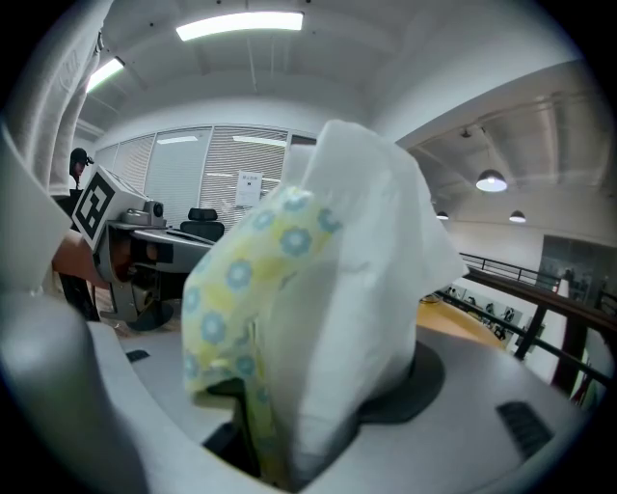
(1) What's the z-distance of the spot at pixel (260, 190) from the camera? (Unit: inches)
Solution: About 64 inches.
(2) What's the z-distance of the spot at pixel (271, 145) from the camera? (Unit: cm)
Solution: Roughly 157 centimetres from the viewpoint.
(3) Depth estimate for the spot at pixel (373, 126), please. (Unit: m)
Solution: That's 1.48 metres.
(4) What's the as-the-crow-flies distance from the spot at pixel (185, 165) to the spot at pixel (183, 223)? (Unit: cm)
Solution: I'd say 86 centimetres.
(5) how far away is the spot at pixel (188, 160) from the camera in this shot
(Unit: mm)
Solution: Maybe 1390 millimetres.
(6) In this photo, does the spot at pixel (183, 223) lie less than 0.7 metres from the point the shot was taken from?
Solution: no
